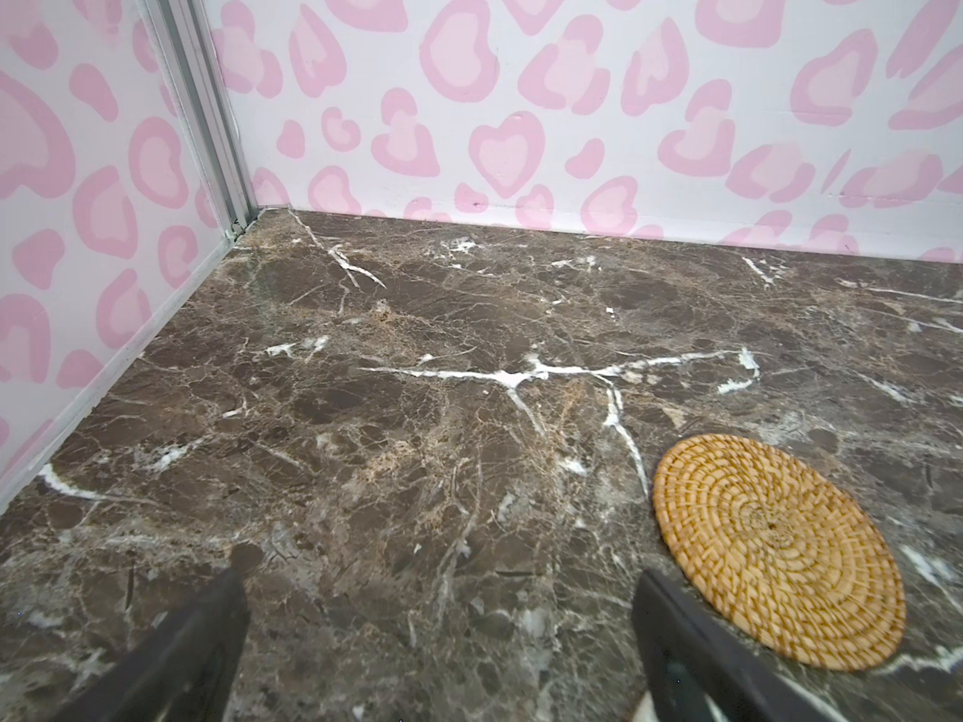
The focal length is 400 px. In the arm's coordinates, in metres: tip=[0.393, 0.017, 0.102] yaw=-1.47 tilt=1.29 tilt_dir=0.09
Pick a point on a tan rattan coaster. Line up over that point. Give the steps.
Tan rattan coaster: at (778, 547)
Going straight down, the gripper lands at: (430, 682)
Offset right in the picture ≈ 0.166 m
Offset up in the picture ≈ 0.048 m
Picture right, in the arm's axes = (cos(yaw), sin(yaw)) = (cos(-1.47), sin(-1.47)) = (0.101, -0.995)
Picture up, in the arm's axes = (-sin(yaw), cos(yaw)) = (0.995, 0.101)
Move = offset right × picture right + offset up × picture up = 0.166 × (0.101, -0.995) + 0.048 × (0.995, 0.101) = (0.065, -0.160) m
New position = tip + move = (0.393, 0.017) + (0.065, -0.160) = (0.458, -0.143) m
Length of the move = √(0.065² + (-0.160)²) = 0.173 m
Lined up before the move (within 0.02 m)? 0.173 ≥ 0.02, so no
